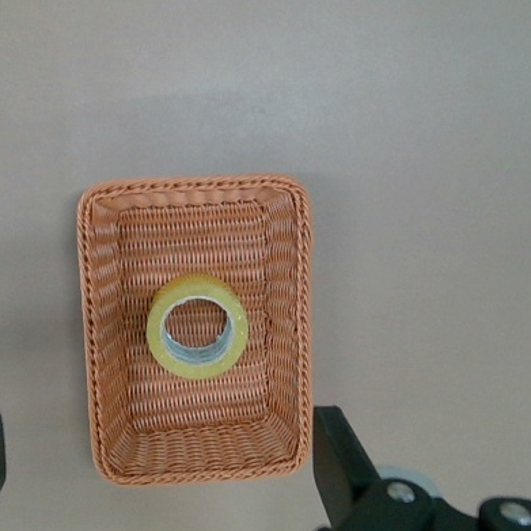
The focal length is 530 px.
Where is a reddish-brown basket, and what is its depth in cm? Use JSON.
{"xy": [165, 428], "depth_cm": 63.9}
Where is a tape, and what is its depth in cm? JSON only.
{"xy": [209, 360], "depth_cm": 59.1}
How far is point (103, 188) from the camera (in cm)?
54.7
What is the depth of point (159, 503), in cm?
65.6
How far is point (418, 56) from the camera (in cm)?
59.6
